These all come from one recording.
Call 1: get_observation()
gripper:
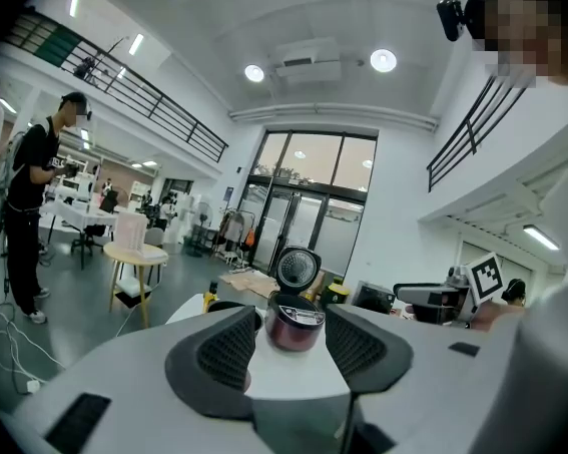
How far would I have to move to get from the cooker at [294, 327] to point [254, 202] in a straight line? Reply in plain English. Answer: Approximately 13.7 feet.
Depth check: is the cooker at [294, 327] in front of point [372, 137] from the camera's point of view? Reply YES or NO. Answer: YES
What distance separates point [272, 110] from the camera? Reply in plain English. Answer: That's 13.3 feet.
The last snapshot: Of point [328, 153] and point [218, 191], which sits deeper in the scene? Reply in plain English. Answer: Point [218, 191] is the farther one.
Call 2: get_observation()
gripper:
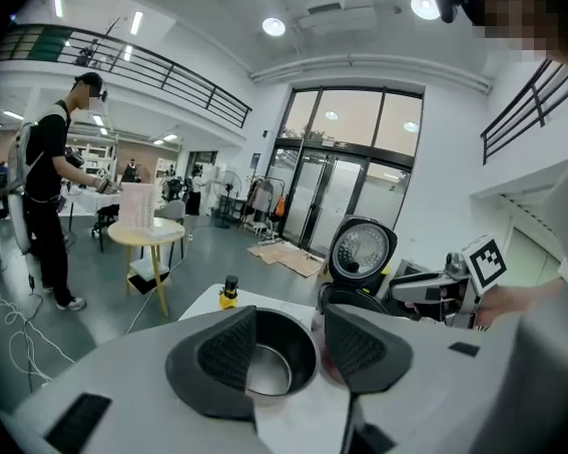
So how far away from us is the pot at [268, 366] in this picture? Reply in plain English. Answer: Maybe 1.1 feet.
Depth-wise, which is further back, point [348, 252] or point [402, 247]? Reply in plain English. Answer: Point [402, 247], by depth.
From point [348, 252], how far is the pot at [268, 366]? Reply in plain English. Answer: Somewhere around 1.5 feet.
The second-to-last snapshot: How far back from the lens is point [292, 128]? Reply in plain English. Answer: Point [292, 128] sits about 14.2 feet away.
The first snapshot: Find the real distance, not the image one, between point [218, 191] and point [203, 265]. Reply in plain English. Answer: Just about 8.0 feet.
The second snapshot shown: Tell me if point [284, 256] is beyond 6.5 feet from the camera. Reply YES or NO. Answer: YES
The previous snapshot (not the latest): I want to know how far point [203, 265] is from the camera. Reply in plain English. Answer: Close to 10.6 feet.
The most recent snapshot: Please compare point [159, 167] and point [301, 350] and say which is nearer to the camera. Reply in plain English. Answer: Point [301, 350] is in front.
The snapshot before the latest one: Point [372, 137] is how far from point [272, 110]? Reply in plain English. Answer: The distance is about 10.0 feet.
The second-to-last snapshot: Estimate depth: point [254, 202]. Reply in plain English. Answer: Roughly 14.6 feet from the viewpoint.
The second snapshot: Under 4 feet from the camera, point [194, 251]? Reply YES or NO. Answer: NO
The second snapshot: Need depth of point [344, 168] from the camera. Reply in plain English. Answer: Close to 10.2 feet.
